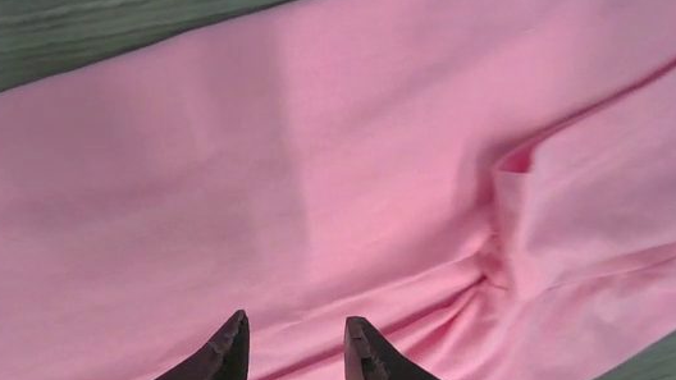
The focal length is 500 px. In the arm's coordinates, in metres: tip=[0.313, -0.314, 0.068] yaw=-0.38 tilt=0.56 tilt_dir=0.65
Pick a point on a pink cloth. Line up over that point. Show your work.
Pink cloth: pixel (305, 164)
Where the gripper would land: (260, 261)
Gap right in the image ≈ 0.017 m
Gap up in the image ≈ 0.037 m
Image right, in the arm's axes = (cos(yaw), sin(yaw)) = (cos(-0.38), sin(-0.38)) = (0.929, -0.371)
Image up, in the arm's axes = (-sin(yaw), cos(yaw)) = (0.371, 0.929)
Move = gap right × image right + gap up × image up = 0.017 × (0.929, -0.371) + 0.037 × (0.371, 0.929) = (0.030, 0.028) m
Goal = tip + move = (0.313, -0.314) + (0.030, 0.028) = (0.343, -0.286) m
Distance to move = √(0.030² + 0.028²) = 0.041 m
Lined up to begin with (within 0.02 m)? 0.041 ≥ 0.02, so no
